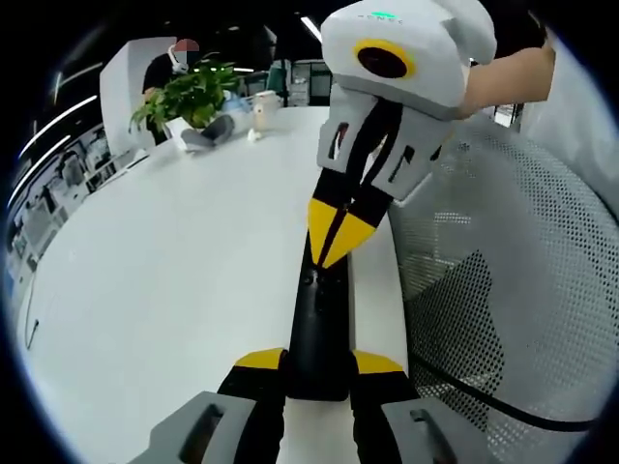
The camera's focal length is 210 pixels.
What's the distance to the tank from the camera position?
tank not visible
